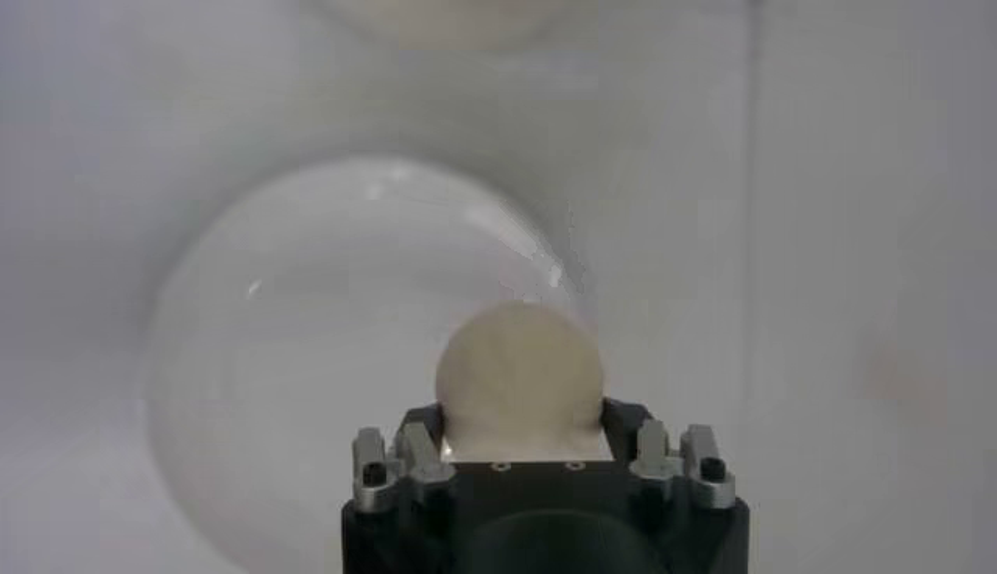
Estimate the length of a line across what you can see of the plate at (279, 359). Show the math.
True size ≈ 30.1 cm
Edge pixels: (181, 504), (470, 179)
Apparent size = √((470 − 181)² + (504 − 179)²) = 435 px
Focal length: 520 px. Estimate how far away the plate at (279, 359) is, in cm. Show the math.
Depth = focal length × true size / apparent size = 520 × 30.1 / 435 = 36.0 cm
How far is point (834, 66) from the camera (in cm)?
51.7
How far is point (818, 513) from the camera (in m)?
0.52
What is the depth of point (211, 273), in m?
0.34
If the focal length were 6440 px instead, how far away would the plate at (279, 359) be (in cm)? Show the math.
Depth = focal length × true size / apparent size = 6440 × 30.1 / 435 = 445.6 cm
